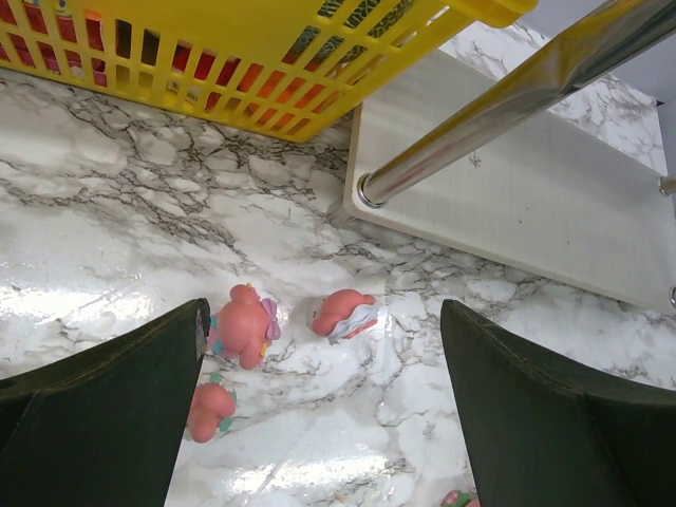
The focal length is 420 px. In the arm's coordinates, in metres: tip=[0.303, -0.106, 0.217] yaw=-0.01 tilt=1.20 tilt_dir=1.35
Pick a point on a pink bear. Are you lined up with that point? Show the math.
Pink bear: pixel (245, 326)
Spot straight below the gripper: (226, 340)
Offset right in the image ≈ 0.011 m
Offset up in the image ≈ 0.009 m
Image right, in the arm's axes = (cos(yaw), sin(yaw)) = (cos(-0.01), sin(-0.01)) = (1.000, -0.010)
Image up, in the arm's axes = (-sin(yaw), cos(yaw)) = (0.010, 1.000)
Move = offset right × image right + offset up × image up = 0.011 × (1.000, -0.010) + 0.009 × (0.010, 1.000) = (0.011, 0.009) m
Target = tip + move = (0.303, -0.106) + (0.011, 0.009) = (0.314, -0.097) m
Length of the move = √(0.011² + 0.009²) = 0.014 m
Lined up (within 0.02 m)? 0.014 < 0.02, so yes
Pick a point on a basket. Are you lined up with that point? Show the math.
Basket: pixel (273, 68)
Spot straight below the gripper: (226, 340)
Offset right in the image ≈ 0.001 m
Offset up in the image ≈ 0.169 m
Image right, in the arm's axes = (cos(yaw), sin(yaw)) = (cos(-0.01), sin(-0.01)) = (1.000, -0.010)
Image up, in the arm's axes = (-sin(yaw), cos(yaw)) = (0.010, 1.000)
Move = offset right × image right + offset up × image up = 0.001 × (1.000, -0.010) + 0.169 × (0.010, 1.000) = (0.003, 0.169) m
Target = tip + move = (0.303, -0.106) + (0.003, 0.169) = (0.306, 0.063) m
Length of the move = √(0.003² + 0.169²) = 0.169 m
Lined up (within 0.02 m)? 0.169 ≥ 0.02, so no
